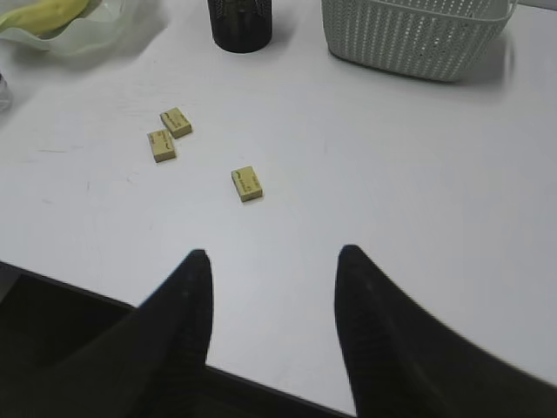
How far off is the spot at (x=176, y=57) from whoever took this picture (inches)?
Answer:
~20.2 in
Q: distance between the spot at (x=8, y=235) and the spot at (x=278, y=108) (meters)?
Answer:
~0.283 m
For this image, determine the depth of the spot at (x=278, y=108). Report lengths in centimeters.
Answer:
~46.6 cm
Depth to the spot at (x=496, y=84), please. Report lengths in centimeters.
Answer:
~49.1 cm
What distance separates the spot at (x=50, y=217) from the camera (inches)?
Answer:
~15.1 in
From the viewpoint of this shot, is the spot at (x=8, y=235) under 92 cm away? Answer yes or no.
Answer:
Yes
